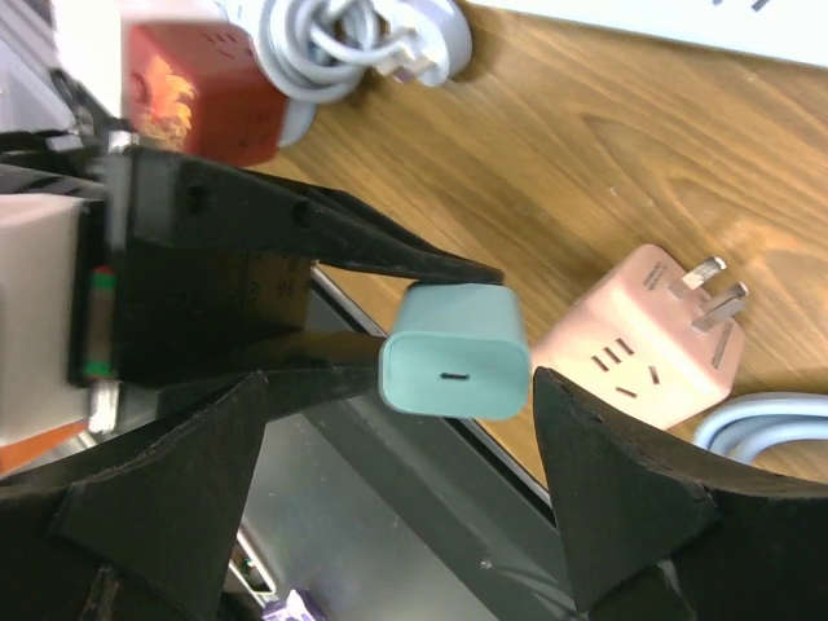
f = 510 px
1. In the camera's view, would moving the gripper a little to the left bring it sideways nearer to the pink adapter? Format: JSON
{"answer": "no"}
2. If a person described the teal plug as being to the left of the pink adapter here, did they make an error? Format: JSON
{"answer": "no"}
